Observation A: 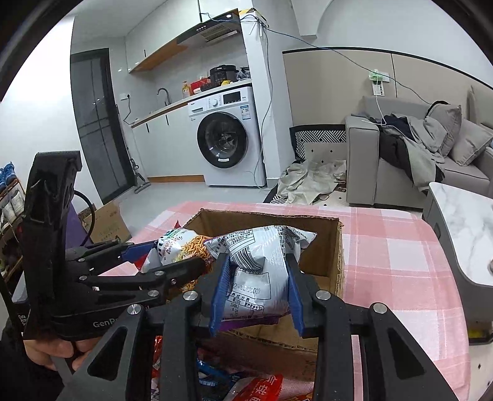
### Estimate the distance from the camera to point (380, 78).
130.5 cm

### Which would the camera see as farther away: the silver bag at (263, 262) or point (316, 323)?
the silver bag at (263, 262)

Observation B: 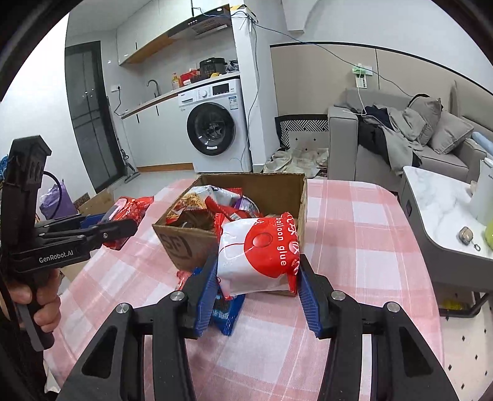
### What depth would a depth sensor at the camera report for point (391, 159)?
101.8 cm

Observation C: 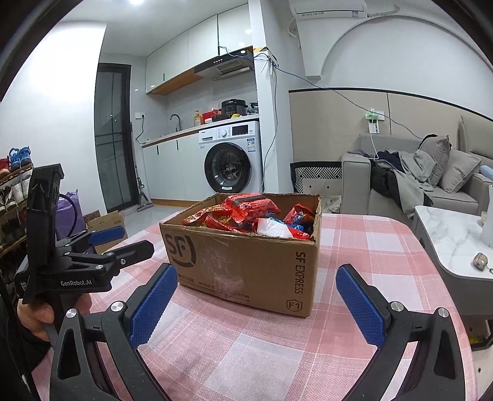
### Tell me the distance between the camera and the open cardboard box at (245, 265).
20.4 cm

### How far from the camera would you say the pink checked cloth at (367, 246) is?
32.7 cm

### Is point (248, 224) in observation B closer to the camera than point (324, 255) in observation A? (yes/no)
yes

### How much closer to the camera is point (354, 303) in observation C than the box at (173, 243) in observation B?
18.8 cm

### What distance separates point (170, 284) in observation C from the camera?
9.6 cm

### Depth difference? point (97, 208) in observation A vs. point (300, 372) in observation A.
134.8 cm

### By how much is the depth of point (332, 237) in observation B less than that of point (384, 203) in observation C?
77.2 cm

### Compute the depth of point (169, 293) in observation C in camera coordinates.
9.2 cm

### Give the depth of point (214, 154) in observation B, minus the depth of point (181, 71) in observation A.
-41.7 cm

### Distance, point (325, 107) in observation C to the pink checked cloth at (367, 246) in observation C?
211.4 cm

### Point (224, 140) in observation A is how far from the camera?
188.7 cm

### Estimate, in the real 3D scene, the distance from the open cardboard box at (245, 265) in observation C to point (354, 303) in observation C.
14.3 cm

